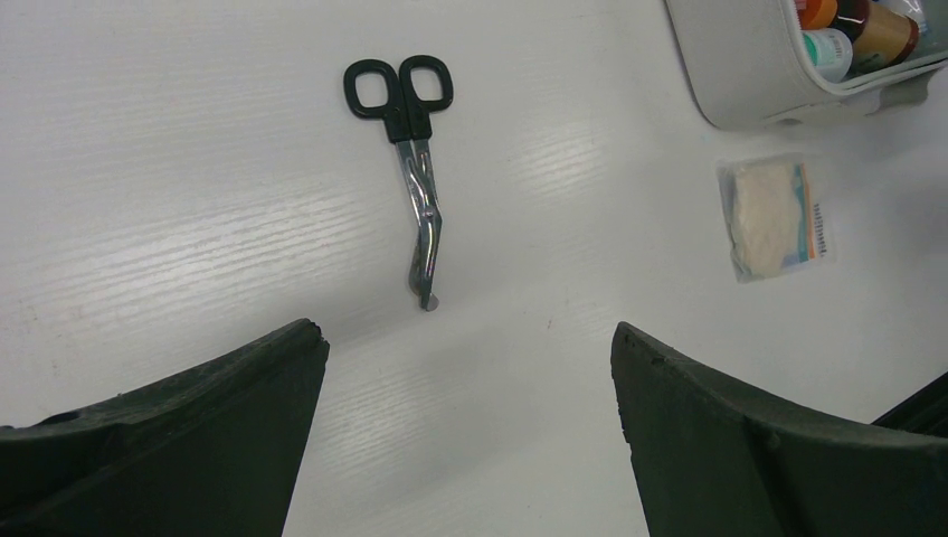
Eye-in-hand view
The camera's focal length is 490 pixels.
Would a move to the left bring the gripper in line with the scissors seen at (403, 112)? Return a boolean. True
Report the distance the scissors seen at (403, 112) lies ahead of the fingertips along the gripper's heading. 16 cm
